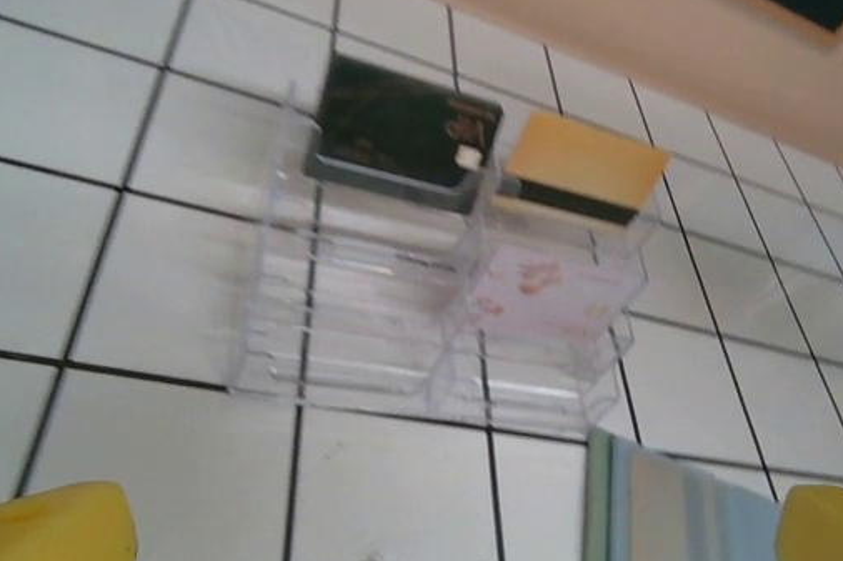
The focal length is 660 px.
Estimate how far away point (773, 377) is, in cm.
47.4
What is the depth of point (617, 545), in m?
0.33
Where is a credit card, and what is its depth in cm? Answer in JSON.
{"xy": [583, 172], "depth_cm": 33.8}
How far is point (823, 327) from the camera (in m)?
0.54
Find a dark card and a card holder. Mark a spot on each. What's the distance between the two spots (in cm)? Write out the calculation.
Dark card: at (402, 140), depth: about 29.9 cm
Card holder: at (530, 372), depth: about 37.5 cm
Offset across the image: about 13.4 cm
Depth offset = 37.5 - 29.9 = 7.6 cm
Straight-line distance = sqrt(offset across the image^2 + depth offset^2) = sqrt(13.4^2 + 7.6^2) = 15.4 cm
